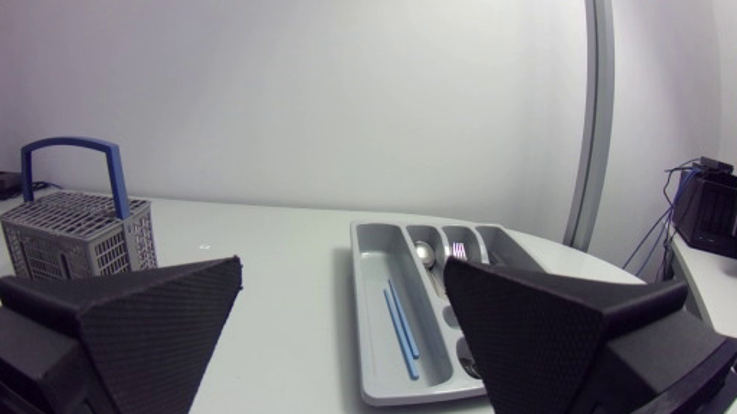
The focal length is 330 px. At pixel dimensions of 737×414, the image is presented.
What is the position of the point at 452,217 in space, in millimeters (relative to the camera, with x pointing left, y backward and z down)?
(-227, -864, 31)

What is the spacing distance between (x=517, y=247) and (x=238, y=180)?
653 mm

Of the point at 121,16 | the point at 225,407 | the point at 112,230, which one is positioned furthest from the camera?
the point at 121,16

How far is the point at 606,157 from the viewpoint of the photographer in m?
0.578

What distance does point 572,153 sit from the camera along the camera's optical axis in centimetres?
84.4

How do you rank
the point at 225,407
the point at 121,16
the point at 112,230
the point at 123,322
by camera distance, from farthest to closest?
1. the point at 121,16
2. the point at 112,230
3. the point at 225,407
4. the point at 123,322

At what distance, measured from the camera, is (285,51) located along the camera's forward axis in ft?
2.283

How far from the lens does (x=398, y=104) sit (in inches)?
29.97

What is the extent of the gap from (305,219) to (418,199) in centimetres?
29.6

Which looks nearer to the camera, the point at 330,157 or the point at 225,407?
the point at 225,407

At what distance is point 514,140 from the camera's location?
0.816 metres

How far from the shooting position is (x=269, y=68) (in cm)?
70.5

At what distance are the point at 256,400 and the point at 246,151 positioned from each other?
0.634 m

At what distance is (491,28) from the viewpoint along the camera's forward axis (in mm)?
719

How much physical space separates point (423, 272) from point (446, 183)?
0.464 meters

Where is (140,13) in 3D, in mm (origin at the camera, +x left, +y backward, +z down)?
(613, -608, -516)

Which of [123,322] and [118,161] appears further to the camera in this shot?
[118,161]

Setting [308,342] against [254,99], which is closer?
[308,342]

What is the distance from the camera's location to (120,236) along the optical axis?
301 mm

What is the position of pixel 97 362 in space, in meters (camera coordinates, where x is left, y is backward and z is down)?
(0.046, -0.037, 0.029)

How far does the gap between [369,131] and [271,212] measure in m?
0.303

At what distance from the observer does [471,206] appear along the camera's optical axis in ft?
2.823

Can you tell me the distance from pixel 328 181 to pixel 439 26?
483 mm
